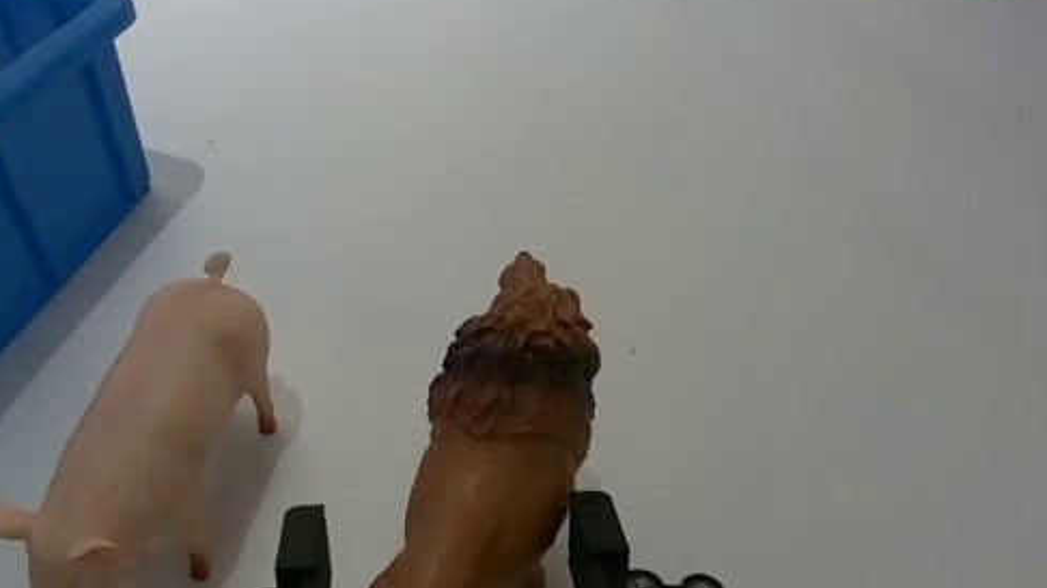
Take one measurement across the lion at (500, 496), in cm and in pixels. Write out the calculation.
Actual span ≈ 3.0 cm
Endpoints: (417, 471), (563, 515)
Apparent span = √((563 − 417)² + (515 − 471)²) = 152 px
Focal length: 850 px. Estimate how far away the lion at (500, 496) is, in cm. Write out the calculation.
Depth = focal length × actual span ÷ apparent span = 850 × 3.0 ÷ 152 = 16.8 cm
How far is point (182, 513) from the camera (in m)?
0.180
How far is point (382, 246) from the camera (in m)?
0.288
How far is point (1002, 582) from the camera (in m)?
0.196
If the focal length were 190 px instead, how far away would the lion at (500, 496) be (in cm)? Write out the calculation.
Depth = focal length × actual span ÷ apparent span = 190 × 3.0 ÷ 152 = 3.8 cm
